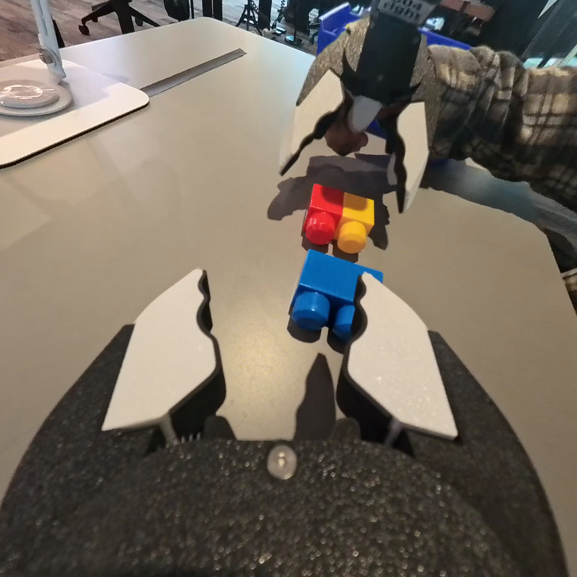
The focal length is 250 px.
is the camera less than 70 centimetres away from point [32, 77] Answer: Yes
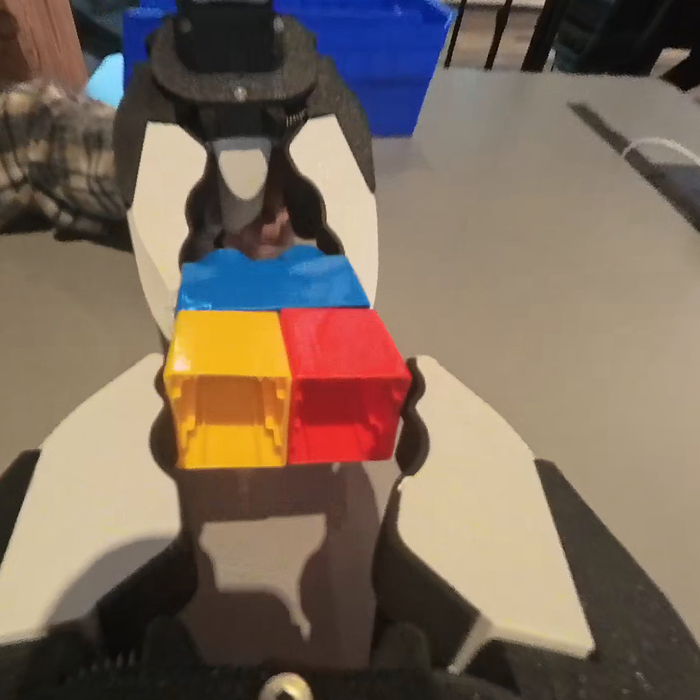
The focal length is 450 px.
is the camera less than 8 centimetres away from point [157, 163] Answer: No
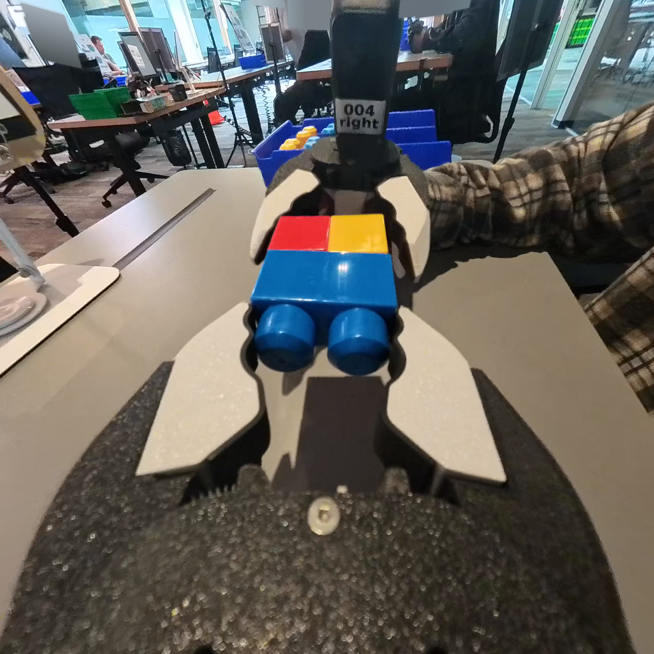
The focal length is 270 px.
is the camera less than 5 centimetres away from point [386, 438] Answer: No
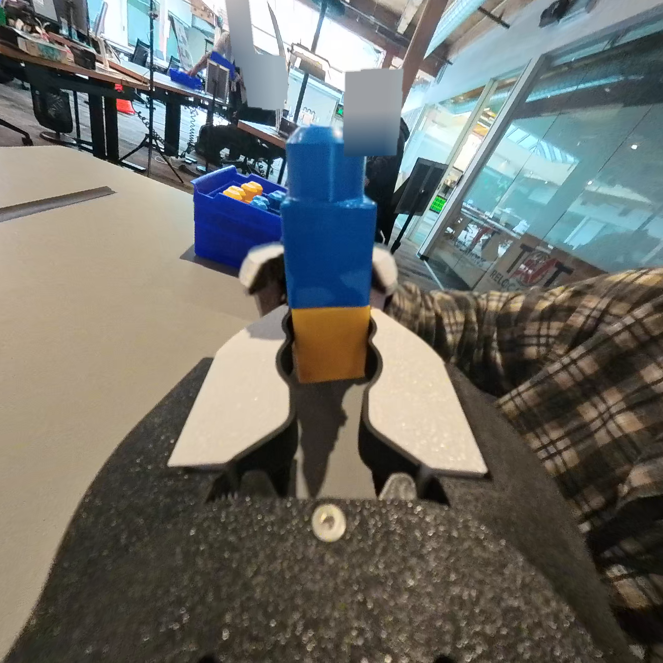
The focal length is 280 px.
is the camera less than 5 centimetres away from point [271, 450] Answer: No
